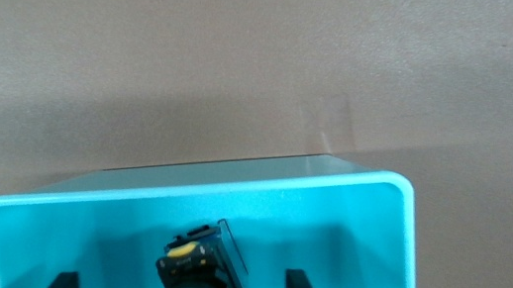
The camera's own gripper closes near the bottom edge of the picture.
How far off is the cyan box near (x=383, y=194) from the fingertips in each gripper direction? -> Right: 7.4 centimetres, up: 4.4 centimetres and back: 2.3 centimetres
